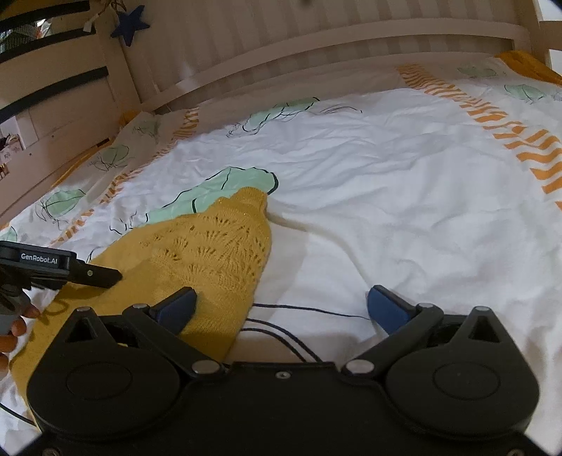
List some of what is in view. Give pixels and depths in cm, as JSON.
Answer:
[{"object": "wooden slatted bed rail", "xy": [316, 53], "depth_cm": 84.3}, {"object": "sheet", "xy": [422, 196], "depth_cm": 17.5}, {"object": "garment", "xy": [197, 256], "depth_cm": 16.0}]

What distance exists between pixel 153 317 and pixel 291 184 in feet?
0.680

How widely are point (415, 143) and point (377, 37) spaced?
783mm

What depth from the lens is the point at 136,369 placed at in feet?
0.167

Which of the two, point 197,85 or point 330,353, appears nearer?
point 330,353

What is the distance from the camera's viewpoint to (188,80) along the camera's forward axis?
1.002 m

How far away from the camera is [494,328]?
0.204 ft

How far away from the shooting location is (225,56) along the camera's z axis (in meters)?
0.937

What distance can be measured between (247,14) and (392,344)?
1.196m

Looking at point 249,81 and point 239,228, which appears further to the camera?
point 249,81

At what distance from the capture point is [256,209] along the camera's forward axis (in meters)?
0.194

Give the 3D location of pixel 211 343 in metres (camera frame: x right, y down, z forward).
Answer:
(-0.034, 0.052, 0.110)

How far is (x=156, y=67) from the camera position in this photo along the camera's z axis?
1.027m

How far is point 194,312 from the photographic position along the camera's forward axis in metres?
0.115

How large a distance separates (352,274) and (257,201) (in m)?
0.097

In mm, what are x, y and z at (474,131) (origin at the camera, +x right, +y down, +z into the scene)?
(231, -121, 240)

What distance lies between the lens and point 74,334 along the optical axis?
0.061 m

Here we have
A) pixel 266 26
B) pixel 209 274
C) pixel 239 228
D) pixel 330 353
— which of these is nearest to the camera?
pixel 330 353
